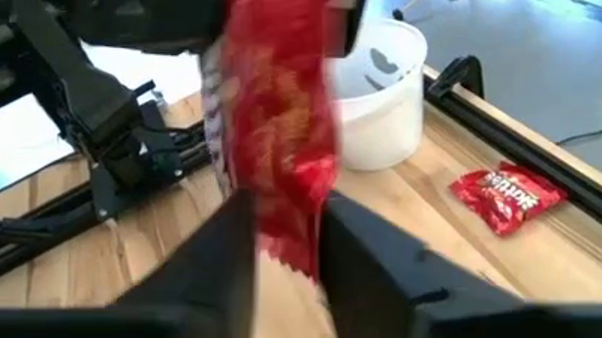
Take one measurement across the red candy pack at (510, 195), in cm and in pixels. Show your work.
Physical size ≈ 5.3 cm
Edge pixels: (495, 171), (526, 220)
Size in pixels = √((526 - 495)² + (220 - 171)²) = 58 px
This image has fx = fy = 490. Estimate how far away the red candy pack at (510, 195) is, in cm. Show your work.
Distance from the camera = focal length · physical size / size in pixels = 490 · 5.3 / 58 = 44.8 cm
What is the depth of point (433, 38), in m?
2.17
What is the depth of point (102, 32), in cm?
17.0
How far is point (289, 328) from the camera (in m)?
0.43
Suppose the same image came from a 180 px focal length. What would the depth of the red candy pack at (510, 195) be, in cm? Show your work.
Distance from the camera = focal length · physical size / size in pixels = 180 · 5.3 / 58 = 16.4 cm
